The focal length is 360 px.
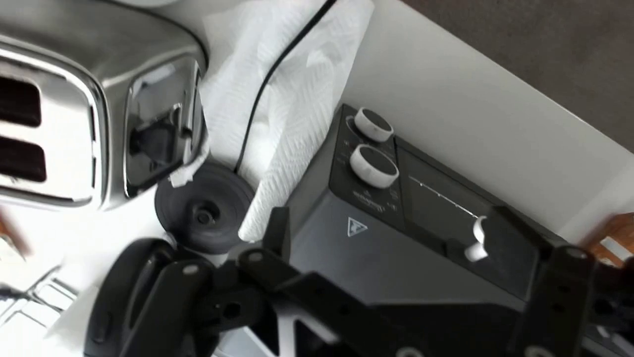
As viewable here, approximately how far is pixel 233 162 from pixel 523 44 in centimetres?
106.8

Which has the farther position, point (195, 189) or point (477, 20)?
point (477, 20)

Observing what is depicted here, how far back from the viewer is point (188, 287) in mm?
100

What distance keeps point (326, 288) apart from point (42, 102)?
281mm

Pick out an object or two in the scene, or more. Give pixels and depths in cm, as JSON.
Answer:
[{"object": "steel toaster", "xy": [101, 89], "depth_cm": 26.5}]

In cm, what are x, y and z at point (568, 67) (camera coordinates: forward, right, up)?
(115.0, 78.8, 35.8)

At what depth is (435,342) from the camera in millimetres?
83

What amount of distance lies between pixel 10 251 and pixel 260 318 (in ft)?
2.087

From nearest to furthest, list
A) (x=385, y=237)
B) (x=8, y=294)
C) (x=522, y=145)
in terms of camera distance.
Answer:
(x=385, y=237), (x=522, y=145), (x=8, y=294)

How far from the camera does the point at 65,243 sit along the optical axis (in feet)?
1.818

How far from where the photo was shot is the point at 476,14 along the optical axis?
1.100 metres

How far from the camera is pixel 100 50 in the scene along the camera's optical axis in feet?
0.929

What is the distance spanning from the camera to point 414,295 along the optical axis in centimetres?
29.7

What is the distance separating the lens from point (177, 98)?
1.252 feet

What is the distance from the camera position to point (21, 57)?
248 mm

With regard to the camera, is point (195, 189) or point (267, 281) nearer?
point (267, 281)

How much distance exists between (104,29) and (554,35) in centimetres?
124.1

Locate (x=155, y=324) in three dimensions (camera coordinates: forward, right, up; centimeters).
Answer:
(8.7, -3.9, -3.4)
